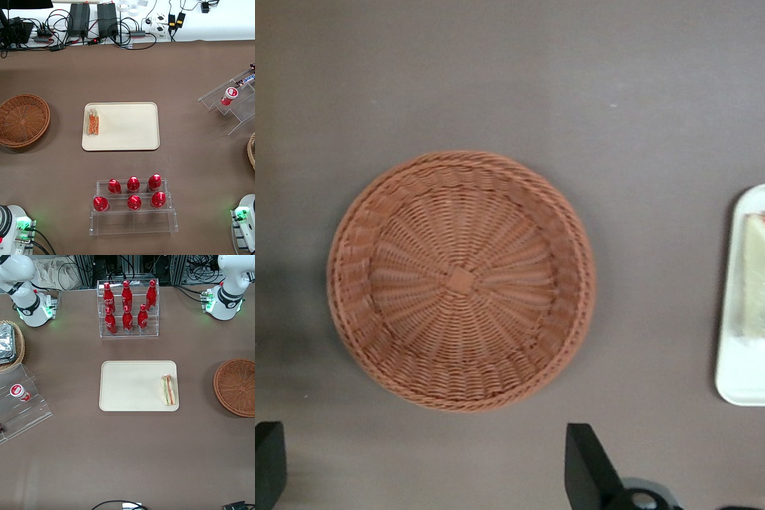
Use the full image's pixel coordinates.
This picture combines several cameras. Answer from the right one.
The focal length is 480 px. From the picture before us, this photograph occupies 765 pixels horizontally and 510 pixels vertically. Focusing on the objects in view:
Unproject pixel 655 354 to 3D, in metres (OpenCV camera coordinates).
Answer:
(0.176, 0.121, 0.596)

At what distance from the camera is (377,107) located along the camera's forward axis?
0.536 metres

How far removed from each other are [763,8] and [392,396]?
602mm

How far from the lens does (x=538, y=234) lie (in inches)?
21.63

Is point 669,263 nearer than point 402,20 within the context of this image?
No

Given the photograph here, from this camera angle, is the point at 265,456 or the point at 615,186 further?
the point at 615,186

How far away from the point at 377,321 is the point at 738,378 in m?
0.442

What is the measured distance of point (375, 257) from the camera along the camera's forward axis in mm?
553

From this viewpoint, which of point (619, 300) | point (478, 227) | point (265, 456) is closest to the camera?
point (265, 456)

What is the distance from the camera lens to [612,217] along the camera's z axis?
0.565 m

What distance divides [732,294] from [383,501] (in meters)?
0.520

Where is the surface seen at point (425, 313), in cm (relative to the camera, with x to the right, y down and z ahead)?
(-10.1, 7.0, 56.4)

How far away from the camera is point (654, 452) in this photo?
0.618 metres

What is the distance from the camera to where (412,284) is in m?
0.558

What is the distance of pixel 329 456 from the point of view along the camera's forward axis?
1.991 feet

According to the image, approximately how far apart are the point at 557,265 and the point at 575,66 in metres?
0.216

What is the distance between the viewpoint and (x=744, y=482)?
629 millimetres
